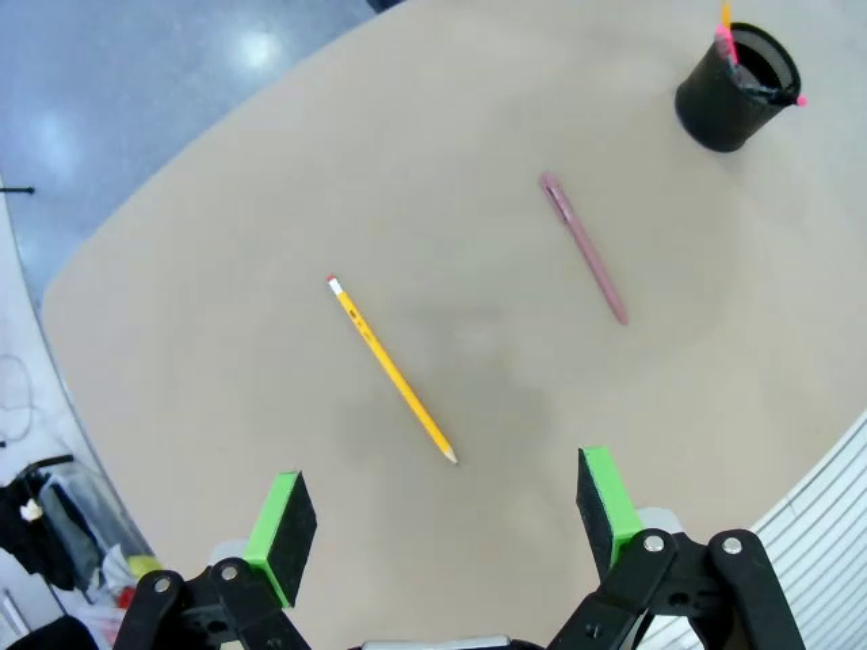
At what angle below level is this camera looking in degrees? 84
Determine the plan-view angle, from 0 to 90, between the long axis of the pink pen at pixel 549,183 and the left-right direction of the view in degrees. 62
